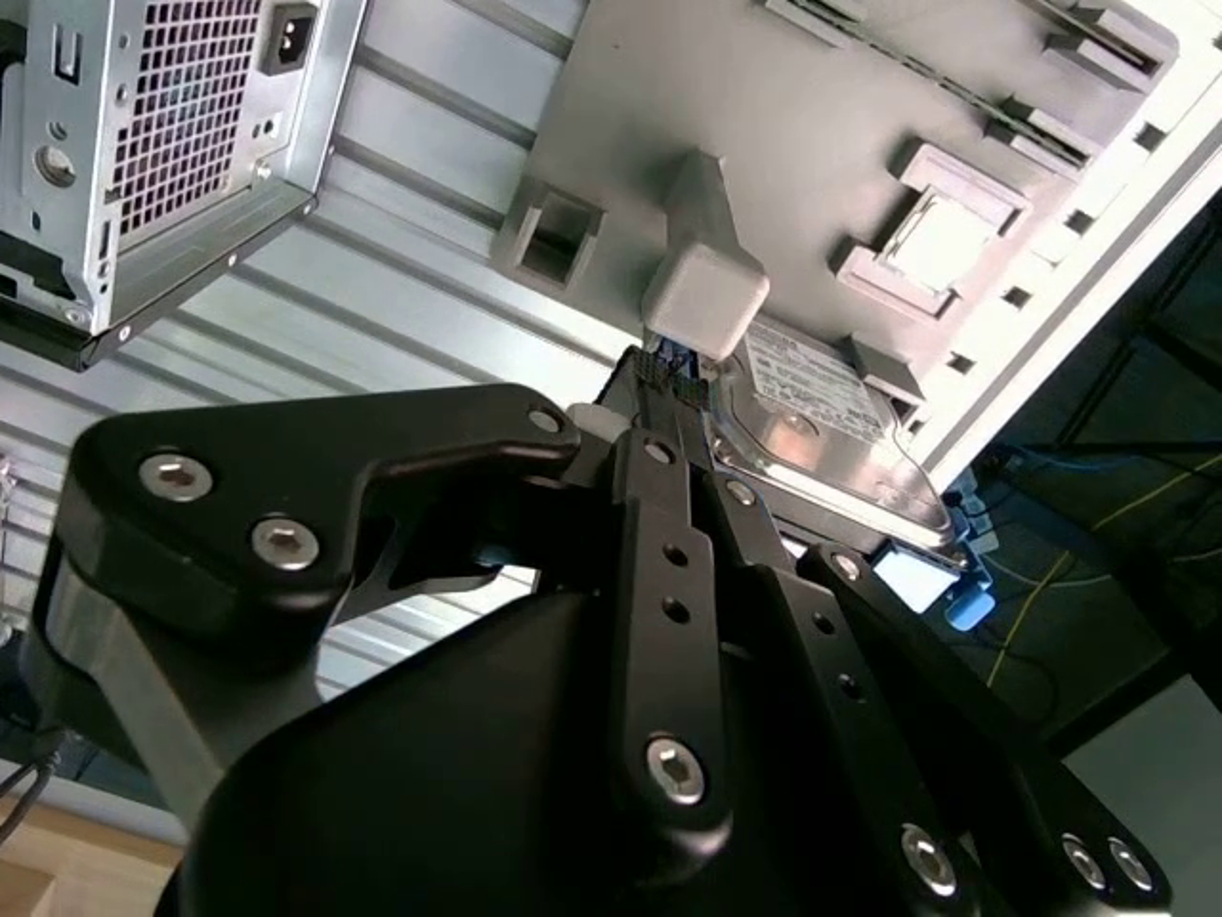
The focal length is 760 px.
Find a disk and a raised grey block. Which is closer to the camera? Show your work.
Disk: pixel (821, 409), depth ≈ 28.6 cm
Raised grey block: pixel (705, 287), depth ≈ 21.1 cm
Compare the depths: 21.1 < 28.6
Answer: raised grey block
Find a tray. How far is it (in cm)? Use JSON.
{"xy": [764, 115], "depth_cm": 31.2}
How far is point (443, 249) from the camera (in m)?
0.358
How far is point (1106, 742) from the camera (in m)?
1.630
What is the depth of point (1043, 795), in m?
0.085
